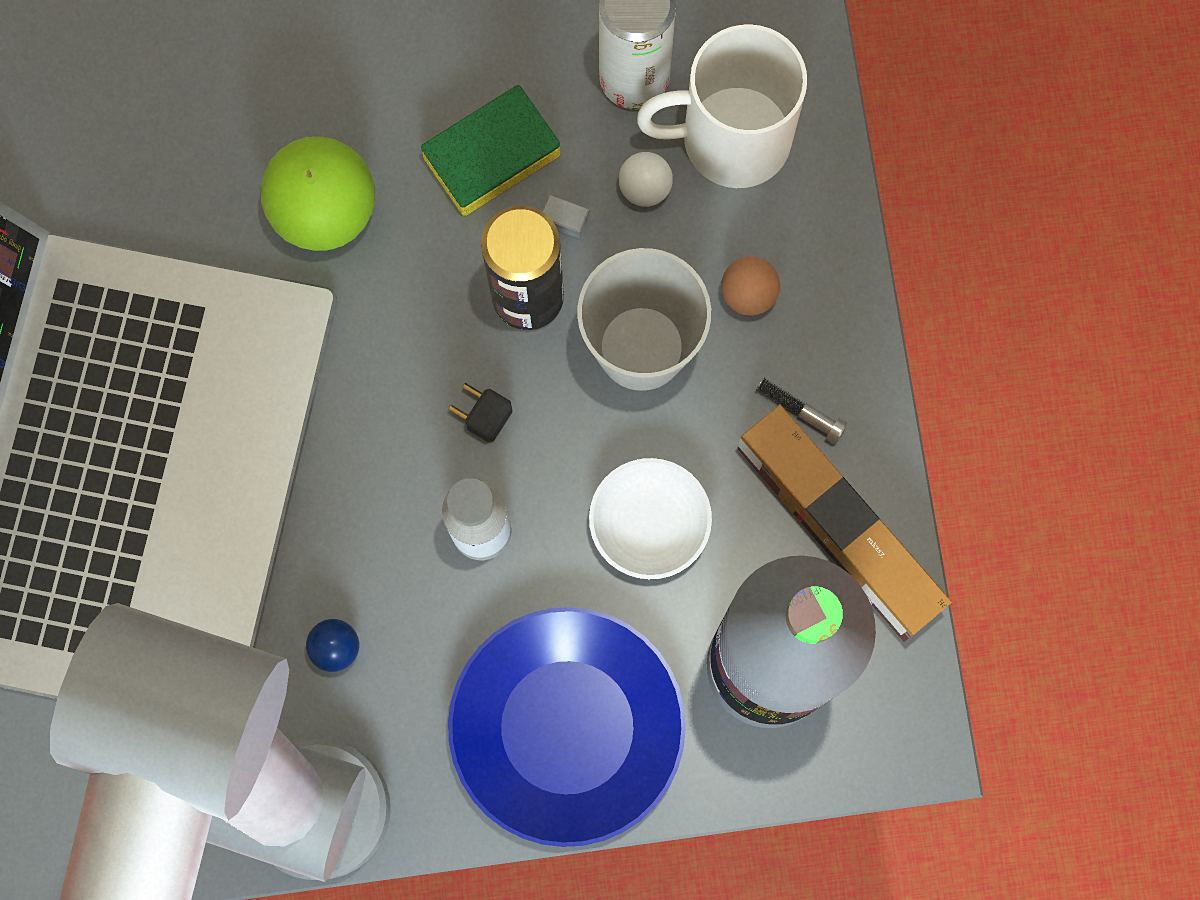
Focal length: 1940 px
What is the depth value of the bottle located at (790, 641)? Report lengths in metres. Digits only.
1.10
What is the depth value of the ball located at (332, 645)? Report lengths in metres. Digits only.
1.34
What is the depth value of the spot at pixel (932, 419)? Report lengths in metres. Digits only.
2.11
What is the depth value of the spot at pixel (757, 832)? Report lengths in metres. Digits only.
2.02
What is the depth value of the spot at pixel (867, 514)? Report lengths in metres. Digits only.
1.35
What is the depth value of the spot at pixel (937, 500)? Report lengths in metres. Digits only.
2.09
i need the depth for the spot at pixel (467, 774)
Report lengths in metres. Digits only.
1.34
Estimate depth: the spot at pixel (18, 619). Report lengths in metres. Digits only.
1.37
